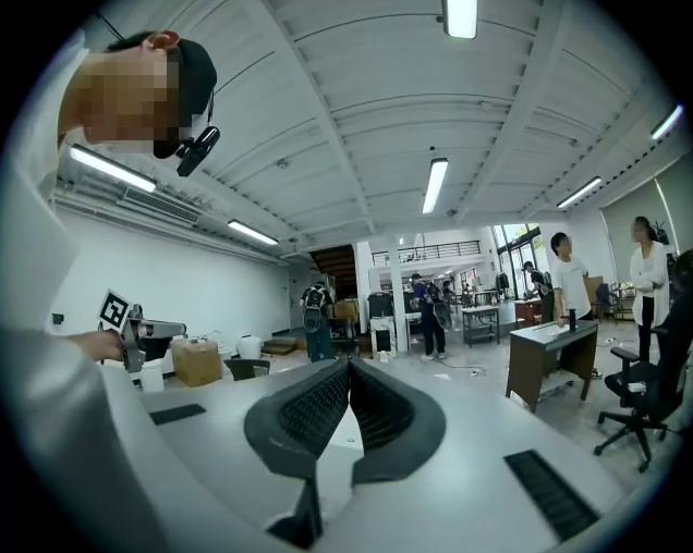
The depth gap between pixel (353, 218) and the farther pixel (298, 266) is 2.20 m.
The camera sees pixel (318, 150) at a depth of 1.58 m.
Along the camera's viewing axis, pixel (253, 255) is 3.70 m out.
Along the camera's viewing axis, pixel (347, 204) is 2.72 m out.
